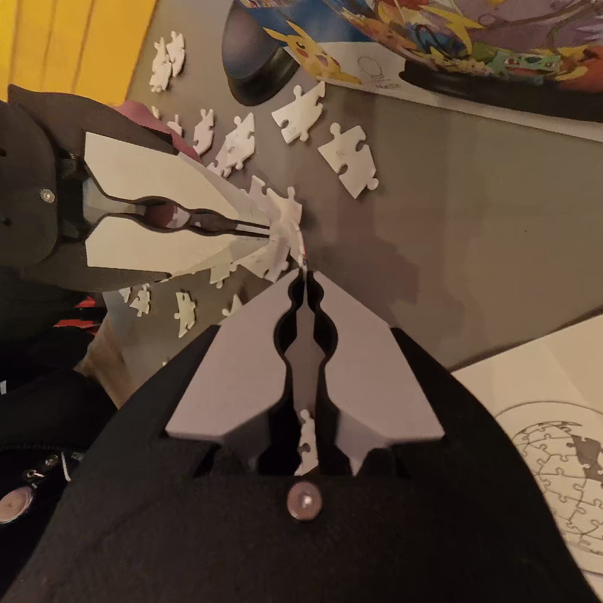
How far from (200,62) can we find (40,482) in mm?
397

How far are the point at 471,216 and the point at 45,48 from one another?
42.8 cm

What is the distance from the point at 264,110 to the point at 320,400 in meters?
0.201

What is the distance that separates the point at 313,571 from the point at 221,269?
201mm

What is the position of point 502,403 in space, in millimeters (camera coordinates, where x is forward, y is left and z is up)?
(108, -75, -38)

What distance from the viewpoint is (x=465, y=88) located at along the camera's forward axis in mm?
101

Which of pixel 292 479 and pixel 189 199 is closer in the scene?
pixel 292 479

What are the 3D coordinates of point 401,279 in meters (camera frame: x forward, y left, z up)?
(0.135, -0.047, 0.010)

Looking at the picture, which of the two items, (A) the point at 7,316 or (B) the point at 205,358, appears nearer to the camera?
(B) the point at 205,358

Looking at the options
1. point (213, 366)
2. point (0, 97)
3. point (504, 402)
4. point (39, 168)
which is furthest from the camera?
point (0, 97)

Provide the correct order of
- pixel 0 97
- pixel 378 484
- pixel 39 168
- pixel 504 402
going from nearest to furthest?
1. pixel 378 484
2. pixel 504 402
3. pixel 39 168
4. pixel 0 97

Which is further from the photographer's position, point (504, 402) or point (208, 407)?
point (504, 402)

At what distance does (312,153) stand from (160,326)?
0.219m

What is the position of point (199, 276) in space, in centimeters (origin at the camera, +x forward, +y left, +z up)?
(24.7, 8.6, 2.1)

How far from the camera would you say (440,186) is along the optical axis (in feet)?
0.410

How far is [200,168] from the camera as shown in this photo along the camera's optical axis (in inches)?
5.74

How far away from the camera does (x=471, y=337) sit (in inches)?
4.58

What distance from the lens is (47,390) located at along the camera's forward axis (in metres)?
0.364

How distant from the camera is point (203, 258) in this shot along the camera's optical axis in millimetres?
155

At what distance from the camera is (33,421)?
1.018ft

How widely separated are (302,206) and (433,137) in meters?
0.076

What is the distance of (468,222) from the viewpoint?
0.118 m

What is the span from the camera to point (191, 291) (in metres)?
0.253
